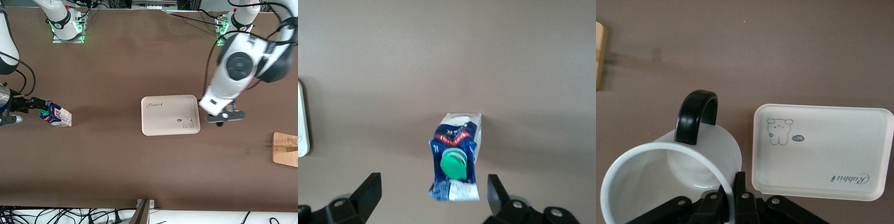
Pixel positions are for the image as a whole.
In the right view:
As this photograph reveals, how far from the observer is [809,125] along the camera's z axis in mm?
408

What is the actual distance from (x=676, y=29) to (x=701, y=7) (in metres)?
0.074

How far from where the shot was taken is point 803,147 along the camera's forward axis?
41.8 cm

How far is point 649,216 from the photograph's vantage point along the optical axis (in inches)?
3.86

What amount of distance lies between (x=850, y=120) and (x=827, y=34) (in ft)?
0.634

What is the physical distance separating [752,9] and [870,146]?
1.309ft

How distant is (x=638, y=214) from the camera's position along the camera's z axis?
0.521ft

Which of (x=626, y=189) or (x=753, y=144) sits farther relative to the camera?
(x=753, y=144)

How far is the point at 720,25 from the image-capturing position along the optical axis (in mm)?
392

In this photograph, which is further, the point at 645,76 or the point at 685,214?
the point at 645,76

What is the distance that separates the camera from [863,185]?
16.58 inches

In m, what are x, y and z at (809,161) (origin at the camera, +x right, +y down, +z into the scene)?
(0.147, 0.112, 0.422)

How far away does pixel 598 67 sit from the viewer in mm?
419

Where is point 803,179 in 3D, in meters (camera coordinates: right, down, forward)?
(0.135, 0.157, 0.430)

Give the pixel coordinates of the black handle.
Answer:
[696,117]

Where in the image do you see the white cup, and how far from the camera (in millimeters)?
(666, 177), 189 millimeters

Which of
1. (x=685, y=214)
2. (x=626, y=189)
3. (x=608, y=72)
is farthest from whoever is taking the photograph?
(x=608, y=72)

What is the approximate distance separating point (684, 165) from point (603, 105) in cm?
38.2

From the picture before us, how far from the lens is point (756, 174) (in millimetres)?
435
